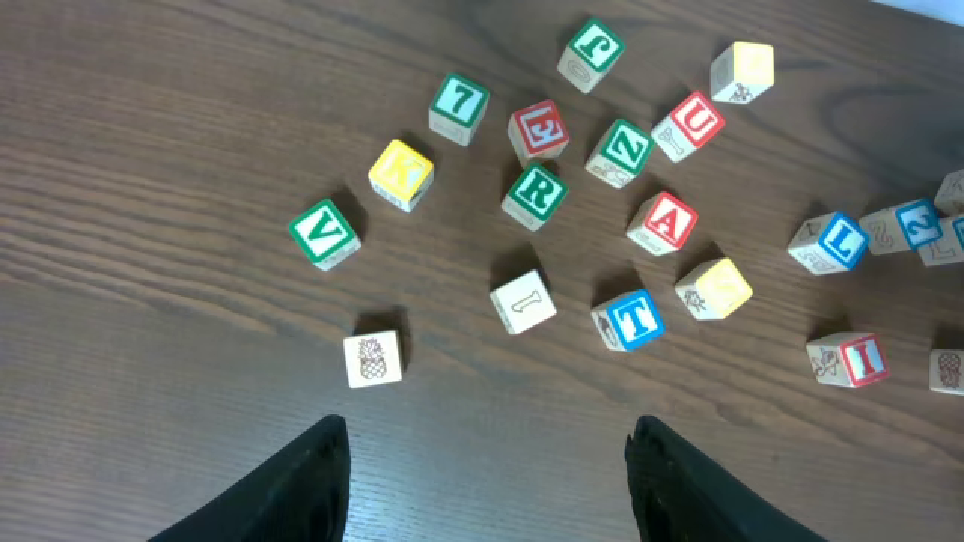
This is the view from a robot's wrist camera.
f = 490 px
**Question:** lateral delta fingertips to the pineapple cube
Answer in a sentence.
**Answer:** For the fingers to line up with the pineapple cube, the hand should shift 6.6 centimeters to the left.

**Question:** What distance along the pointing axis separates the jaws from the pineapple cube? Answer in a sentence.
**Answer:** In the gripper's forward direction, the gap from the tips to the pineapple cube measures 16.3 centimeters.

